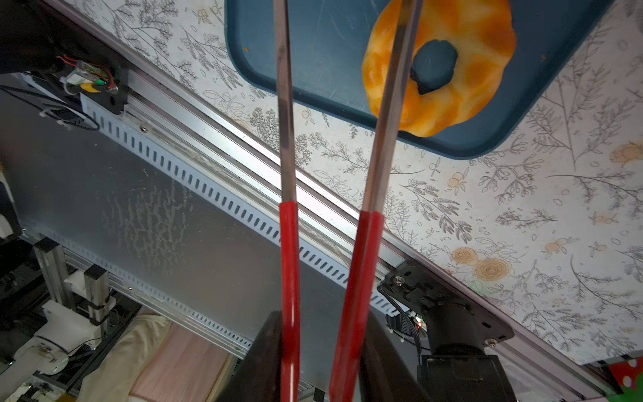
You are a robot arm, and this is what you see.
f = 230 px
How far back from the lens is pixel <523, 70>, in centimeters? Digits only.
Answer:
18.3
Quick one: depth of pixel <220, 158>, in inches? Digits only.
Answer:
11.9
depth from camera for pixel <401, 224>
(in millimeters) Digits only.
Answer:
291
